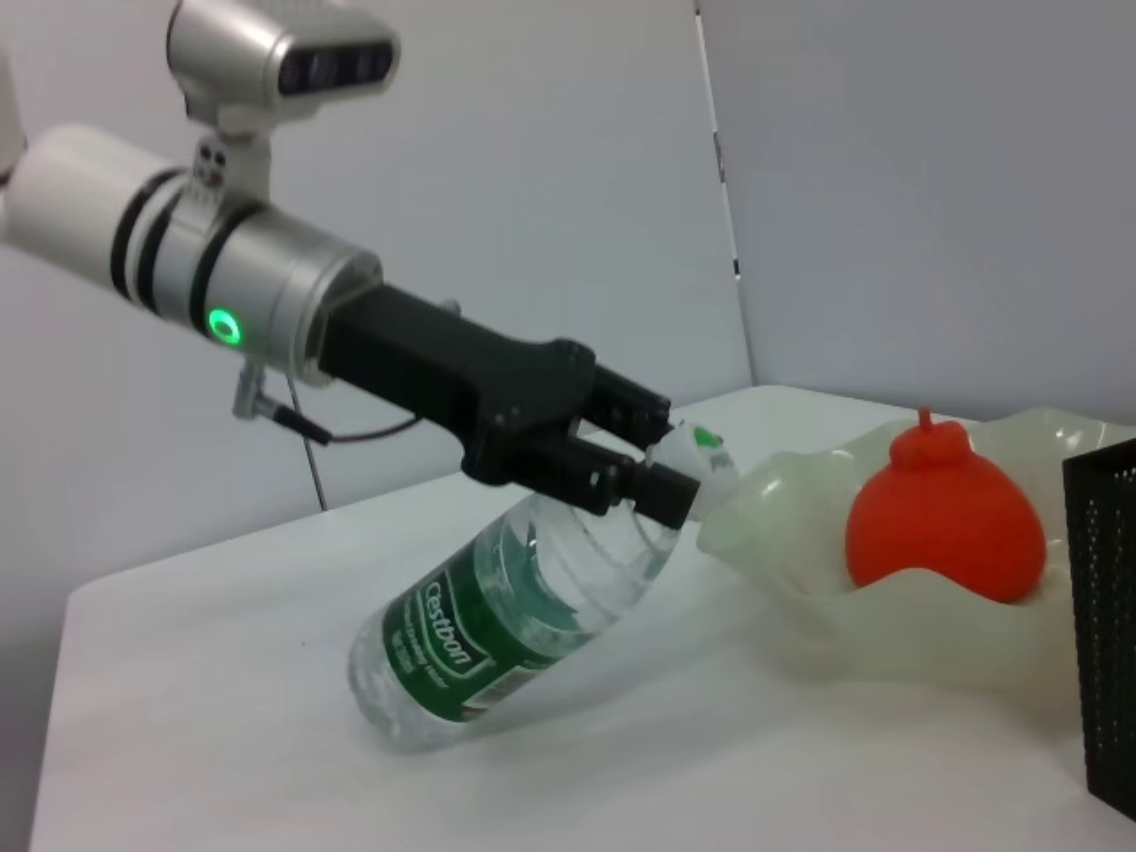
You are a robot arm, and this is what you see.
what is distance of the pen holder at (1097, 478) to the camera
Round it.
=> 12 inches
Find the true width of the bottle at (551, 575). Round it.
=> 2 inches
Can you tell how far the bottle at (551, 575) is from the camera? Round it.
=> 15 inches
